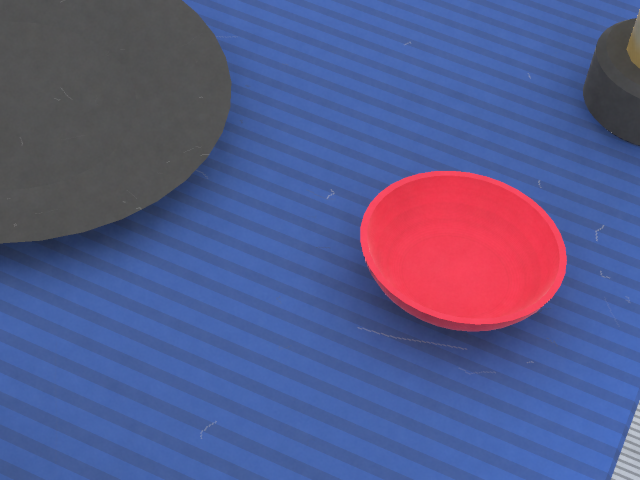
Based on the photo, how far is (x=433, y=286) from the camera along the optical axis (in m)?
0.607

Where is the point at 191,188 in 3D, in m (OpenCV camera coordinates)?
(-0.059, -0.024, 0.638)

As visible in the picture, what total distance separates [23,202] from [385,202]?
158mm

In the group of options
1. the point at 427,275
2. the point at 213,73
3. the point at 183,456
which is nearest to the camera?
the point at 183,456

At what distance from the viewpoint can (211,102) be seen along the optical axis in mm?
656

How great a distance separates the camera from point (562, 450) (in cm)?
55.9

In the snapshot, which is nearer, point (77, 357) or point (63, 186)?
point (77, 357)

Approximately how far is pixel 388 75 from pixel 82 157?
166mm

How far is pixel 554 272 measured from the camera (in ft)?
1.956

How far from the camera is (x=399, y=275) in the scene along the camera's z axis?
0.608m

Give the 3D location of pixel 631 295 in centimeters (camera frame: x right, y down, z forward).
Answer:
(13.9, 2.5, 62.1)

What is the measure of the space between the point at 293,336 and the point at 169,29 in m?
0.192

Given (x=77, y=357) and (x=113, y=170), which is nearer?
(x=77, y=357)

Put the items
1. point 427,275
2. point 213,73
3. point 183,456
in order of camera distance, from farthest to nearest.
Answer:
point 213,73, point 427,275, point 183,456

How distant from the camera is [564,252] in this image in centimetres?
60.0

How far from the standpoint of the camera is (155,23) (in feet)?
2.284

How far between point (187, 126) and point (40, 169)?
70mm

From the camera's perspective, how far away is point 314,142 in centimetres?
66.8

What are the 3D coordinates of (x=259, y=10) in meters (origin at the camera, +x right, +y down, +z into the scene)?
(-0.032, -0.121, 0.733)

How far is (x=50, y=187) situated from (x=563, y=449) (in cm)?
25.1

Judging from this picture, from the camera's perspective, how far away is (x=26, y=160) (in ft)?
2.078

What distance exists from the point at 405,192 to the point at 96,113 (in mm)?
154
